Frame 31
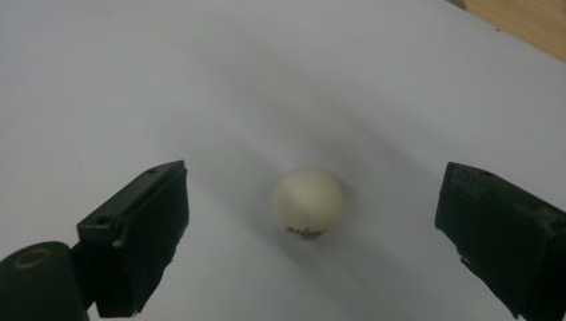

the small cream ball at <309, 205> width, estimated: 38 millimeters
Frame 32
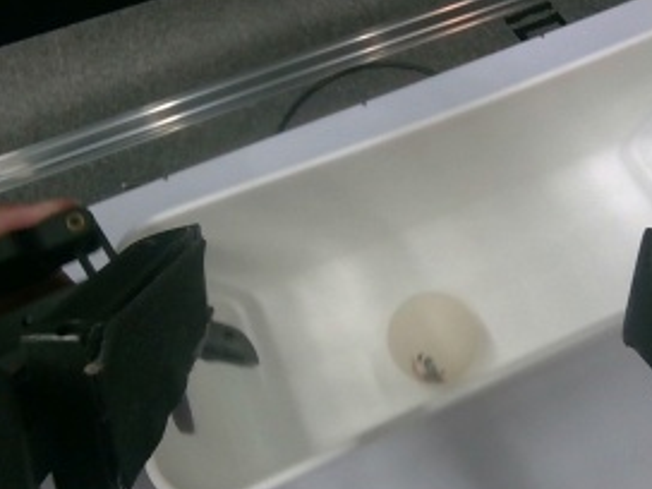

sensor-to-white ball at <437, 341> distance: 255 millimeters
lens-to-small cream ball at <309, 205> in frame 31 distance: 145 millimeters
